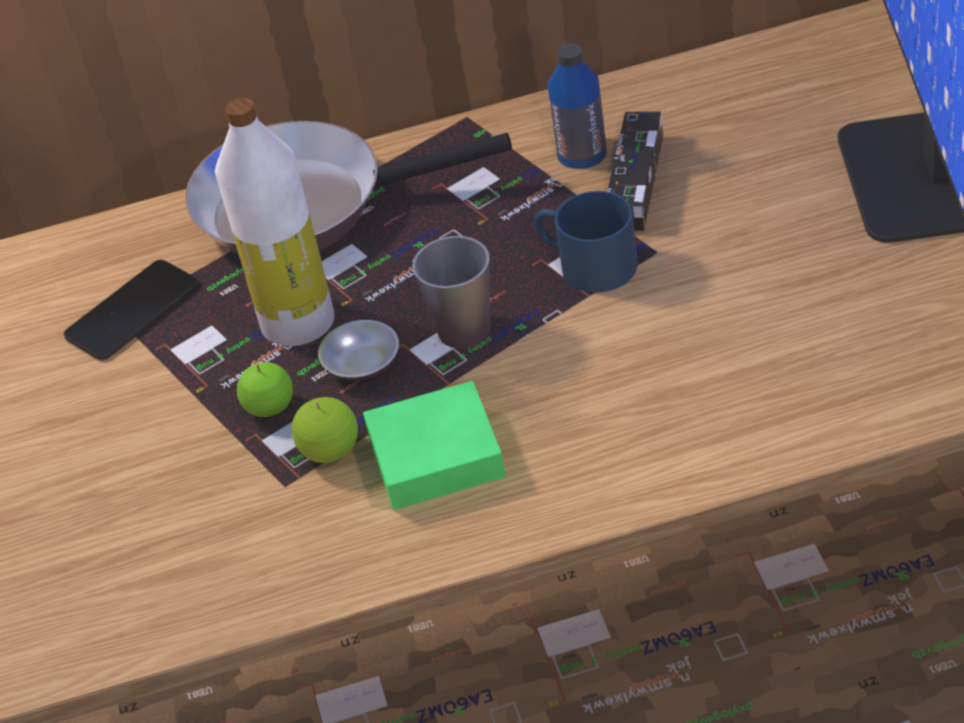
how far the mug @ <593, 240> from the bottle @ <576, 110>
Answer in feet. 0.7 feet.
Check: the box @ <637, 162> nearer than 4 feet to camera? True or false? False.
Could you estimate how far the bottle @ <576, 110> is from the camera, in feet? 7.7 feet.
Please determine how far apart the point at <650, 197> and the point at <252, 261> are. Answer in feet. 1.6 feet.
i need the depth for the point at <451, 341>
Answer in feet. 7.3 feet.
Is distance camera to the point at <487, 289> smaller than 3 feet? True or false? False.
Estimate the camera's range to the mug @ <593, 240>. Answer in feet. 7.2 feet.
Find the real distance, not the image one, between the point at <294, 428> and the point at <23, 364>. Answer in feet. 1.3 feet.
